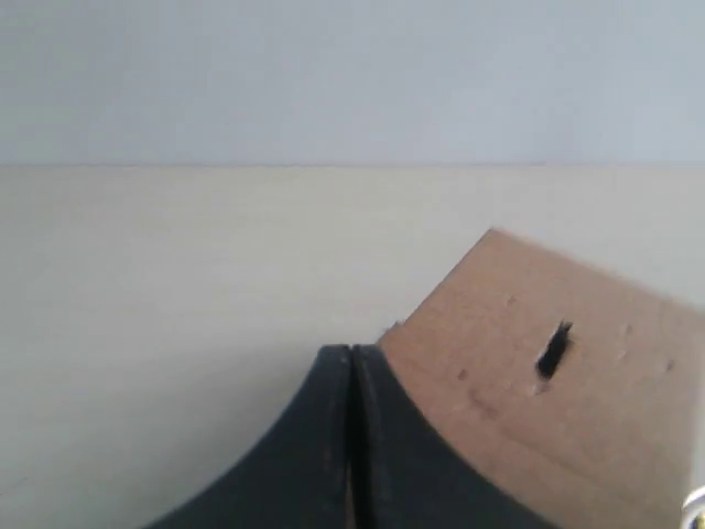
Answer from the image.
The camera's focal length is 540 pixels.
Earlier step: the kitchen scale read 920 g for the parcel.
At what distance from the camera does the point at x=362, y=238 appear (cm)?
54.5
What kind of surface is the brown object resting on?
A plain, pale, flat surface
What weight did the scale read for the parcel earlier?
920 g
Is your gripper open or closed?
Your gripper looks closed, with its two dark fingers meeting in the middle.
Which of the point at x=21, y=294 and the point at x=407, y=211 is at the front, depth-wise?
point at x=21, y=294
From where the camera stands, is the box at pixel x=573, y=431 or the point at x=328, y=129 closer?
box at pixel x=573, y=431
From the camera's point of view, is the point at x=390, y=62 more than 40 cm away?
Yep
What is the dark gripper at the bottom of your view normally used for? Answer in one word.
Grasping
